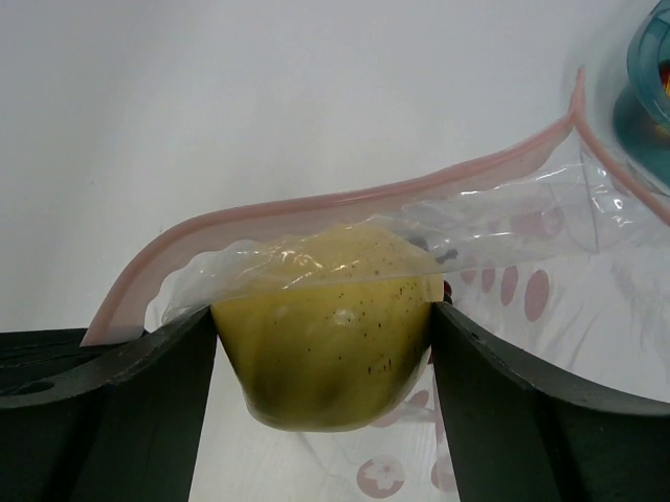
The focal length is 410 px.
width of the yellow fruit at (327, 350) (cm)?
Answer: 7.4 centimeters
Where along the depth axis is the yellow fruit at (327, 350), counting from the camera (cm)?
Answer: 11.8 centimeters
